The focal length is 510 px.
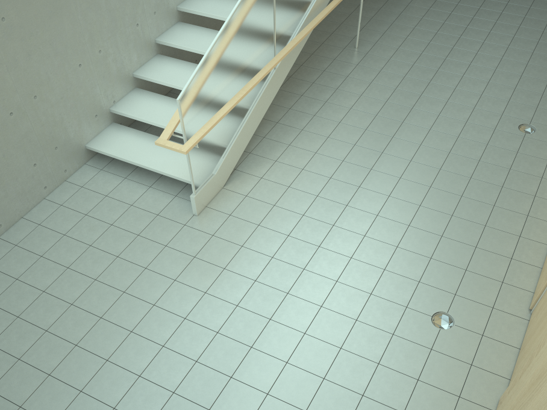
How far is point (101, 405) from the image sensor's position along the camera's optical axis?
360 cm

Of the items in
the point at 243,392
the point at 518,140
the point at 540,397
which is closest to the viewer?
the point at 540,397

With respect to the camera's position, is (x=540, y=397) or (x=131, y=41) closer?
(x=540, y=397)

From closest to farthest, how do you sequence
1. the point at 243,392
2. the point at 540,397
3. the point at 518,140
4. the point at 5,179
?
1. the point at 540,397
2. the point at 243,392
3. the point at 5,179
4. the point at 518,140

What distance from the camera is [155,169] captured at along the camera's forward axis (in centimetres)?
553

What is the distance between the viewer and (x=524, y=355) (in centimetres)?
363

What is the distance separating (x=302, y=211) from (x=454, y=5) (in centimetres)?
504

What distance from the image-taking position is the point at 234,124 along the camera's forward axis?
547cm

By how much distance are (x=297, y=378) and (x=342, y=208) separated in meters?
2.03

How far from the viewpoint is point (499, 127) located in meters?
6.28

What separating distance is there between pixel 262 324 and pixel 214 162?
183 centimetres

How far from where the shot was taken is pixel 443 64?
24.2 ft

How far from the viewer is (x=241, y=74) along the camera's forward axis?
5366mm

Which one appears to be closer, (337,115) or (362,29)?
(337,115)

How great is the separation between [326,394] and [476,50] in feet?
18.6

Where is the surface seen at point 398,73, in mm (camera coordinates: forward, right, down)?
(7231, 1581, -1588)

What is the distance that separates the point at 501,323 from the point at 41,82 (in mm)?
4634

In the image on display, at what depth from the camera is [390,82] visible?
278 inches

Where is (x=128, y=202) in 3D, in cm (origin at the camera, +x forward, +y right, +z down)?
(541, -147, -1)

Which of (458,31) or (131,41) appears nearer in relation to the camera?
(131,41)

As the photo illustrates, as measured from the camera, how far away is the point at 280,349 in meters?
3.97

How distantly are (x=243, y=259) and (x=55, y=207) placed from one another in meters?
2.08

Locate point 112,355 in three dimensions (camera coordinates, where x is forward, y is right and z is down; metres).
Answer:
(3.96, -1.30, 1.18)
